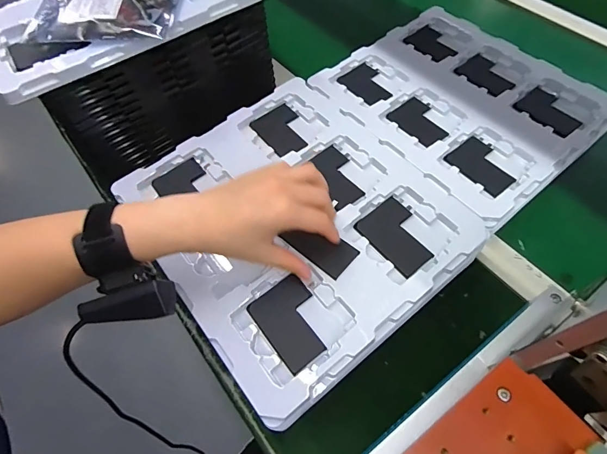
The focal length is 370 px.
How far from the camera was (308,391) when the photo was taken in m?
0.309

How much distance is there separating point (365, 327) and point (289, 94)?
317 mm

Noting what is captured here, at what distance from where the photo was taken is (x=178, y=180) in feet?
1.498

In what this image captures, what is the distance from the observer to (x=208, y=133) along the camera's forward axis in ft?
1.520

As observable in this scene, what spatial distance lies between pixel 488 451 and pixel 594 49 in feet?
2.565

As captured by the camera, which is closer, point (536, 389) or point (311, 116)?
point (536, 389)

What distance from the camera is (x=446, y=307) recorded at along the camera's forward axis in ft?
1.313

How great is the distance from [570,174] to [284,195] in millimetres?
395

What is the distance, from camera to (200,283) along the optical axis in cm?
36.5

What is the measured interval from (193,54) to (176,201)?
236mm

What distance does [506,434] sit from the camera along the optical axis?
9.68 inches

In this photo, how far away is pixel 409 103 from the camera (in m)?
0.515

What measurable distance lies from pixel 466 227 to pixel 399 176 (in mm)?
90

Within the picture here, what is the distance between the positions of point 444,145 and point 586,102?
210 mm

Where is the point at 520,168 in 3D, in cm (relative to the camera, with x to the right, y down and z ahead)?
(25.9, -7.1, 44.6)

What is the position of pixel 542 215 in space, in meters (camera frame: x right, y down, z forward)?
(0.291, -0.014, 0.455)

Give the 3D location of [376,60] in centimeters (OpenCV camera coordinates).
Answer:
(11.0, -25.0, 55.8)

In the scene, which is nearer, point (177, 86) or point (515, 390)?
point (515, 390)

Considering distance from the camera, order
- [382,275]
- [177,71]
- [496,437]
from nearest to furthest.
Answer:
1. [496,437]
2. [382,275]
3. [177,71]

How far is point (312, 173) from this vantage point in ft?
1.113

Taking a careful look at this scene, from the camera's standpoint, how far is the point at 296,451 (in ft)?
1.165

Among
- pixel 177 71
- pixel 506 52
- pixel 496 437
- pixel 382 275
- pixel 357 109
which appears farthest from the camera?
pixel 506 52

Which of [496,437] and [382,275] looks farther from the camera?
[382,275]
